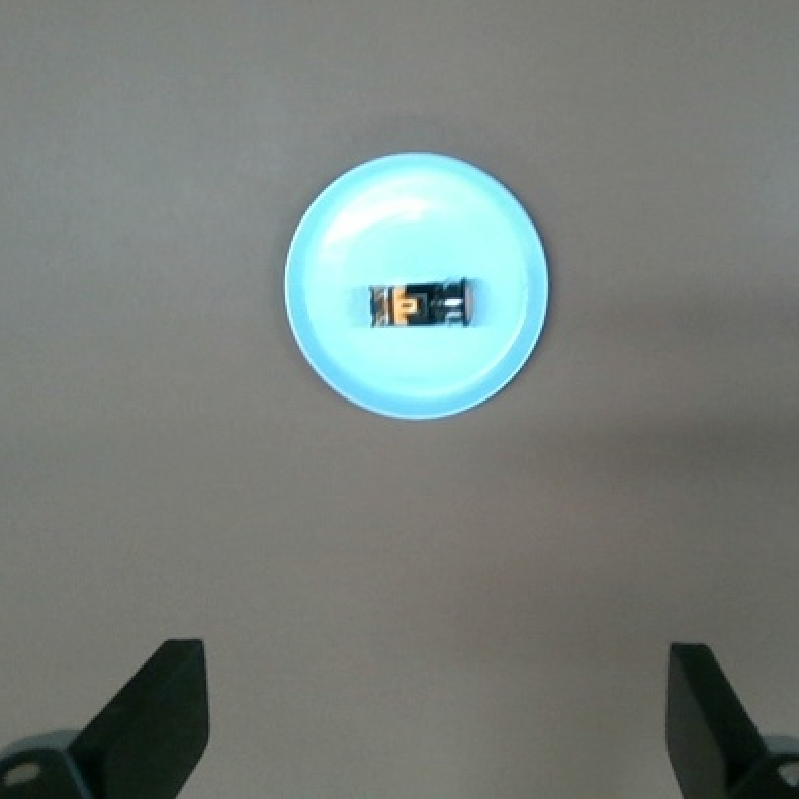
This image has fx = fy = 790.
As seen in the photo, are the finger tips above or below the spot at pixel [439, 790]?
The finger tips appear above the spot at pixel [439, 790] in the photo.
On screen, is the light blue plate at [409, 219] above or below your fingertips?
The light blue plate at [409, 219] appears above the fingertips in the photo.
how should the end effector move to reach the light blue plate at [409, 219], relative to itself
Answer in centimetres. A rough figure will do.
The light blue plate is 4 centimetres left, 15 centimetres up and 41 centimetres forward.
